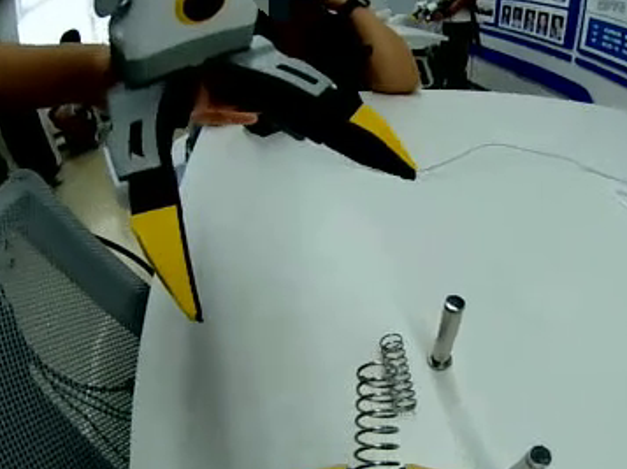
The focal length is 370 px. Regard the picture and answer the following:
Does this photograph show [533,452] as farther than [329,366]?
No

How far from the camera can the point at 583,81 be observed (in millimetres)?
2058

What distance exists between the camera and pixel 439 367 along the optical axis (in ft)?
0.71

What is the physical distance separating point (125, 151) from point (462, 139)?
0.49 m

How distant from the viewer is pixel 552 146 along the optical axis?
1.668ft

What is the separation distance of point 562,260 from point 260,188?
336 millimetres

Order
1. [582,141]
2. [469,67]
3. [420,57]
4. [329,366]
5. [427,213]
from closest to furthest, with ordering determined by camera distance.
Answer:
[329,366], [427,213], [582,141], [420,57], [469,67]

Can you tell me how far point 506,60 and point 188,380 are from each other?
3826 mm

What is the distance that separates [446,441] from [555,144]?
1.796ft

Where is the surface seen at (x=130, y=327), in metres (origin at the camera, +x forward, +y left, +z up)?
(0.302, 0.170, -0.076)

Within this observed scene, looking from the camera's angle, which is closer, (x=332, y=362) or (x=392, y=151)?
(x=392, y=151)

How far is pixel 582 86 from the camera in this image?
209.1 centimetres

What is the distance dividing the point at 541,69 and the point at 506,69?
0.56 meters

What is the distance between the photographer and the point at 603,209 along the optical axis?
1.168ft

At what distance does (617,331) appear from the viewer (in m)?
0.22

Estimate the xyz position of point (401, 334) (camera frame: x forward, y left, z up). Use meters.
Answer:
(0.245, -0.060, -0.069)

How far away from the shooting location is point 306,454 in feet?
0.60

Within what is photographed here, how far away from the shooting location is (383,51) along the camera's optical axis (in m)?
0.68

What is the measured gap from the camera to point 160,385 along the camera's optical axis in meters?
0.23

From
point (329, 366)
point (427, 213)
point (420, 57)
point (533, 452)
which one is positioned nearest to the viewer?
point (533, 452)

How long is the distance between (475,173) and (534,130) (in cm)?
26.3

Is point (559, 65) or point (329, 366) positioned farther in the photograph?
point (559, 65)

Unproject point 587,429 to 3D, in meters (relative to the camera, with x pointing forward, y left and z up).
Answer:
(0.161, -0.169, -0.118)
